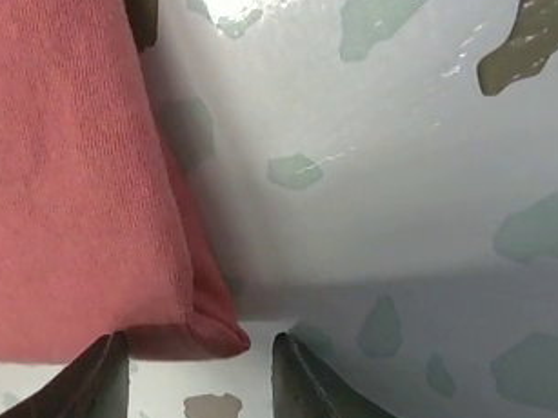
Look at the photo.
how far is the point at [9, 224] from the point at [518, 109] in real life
The distance of the point at [518, 109] from the point at [9, 224] is about 10.6 cm.
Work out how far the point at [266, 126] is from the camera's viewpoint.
The distance from the camera to the point at [266, 126] is 13.4 cm.
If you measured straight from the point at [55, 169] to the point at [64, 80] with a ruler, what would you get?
Measured point to point, the point at [55, 169] and the point at [64, 80] are 1.9 cm apart.
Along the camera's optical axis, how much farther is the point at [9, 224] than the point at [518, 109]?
The depth gap between the point at [518, 109] and the farther point at [9, 224] is 4.6 cm.
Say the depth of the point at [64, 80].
The depth at the point at [64, 80] is 13.5 cm.
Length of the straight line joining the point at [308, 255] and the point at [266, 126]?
The distance from the point at [308, 255] to the point at [266, 126] is 2.6 cm.
